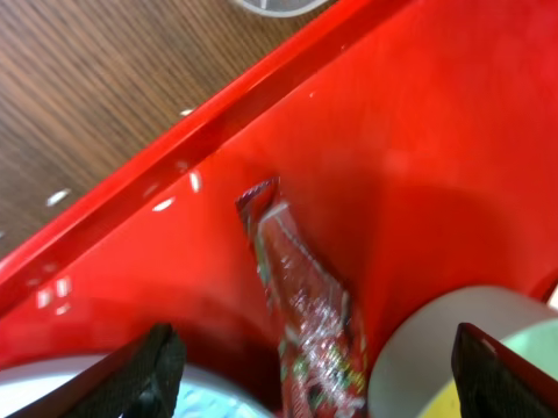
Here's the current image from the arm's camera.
Between the red tray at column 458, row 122 and the small red snack wrapper, the end effector is closest to the small red snack wrapper.
